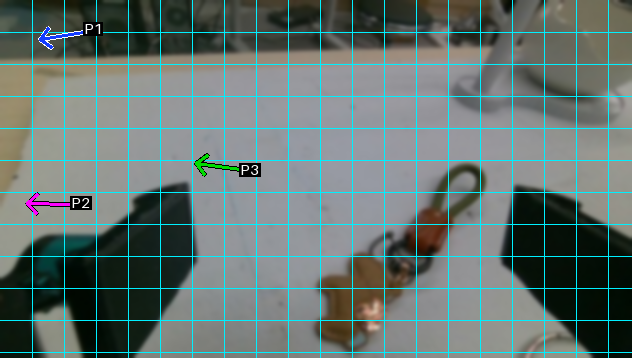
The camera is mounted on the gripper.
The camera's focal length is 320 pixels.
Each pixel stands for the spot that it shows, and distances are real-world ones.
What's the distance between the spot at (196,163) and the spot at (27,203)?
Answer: 0.103 metres or so.
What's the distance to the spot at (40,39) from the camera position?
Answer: That's 1.584 metres.
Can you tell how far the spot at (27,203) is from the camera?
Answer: Depth: 0.199 metres.
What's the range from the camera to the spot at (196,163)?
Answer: About 0.242 metres from the camera.
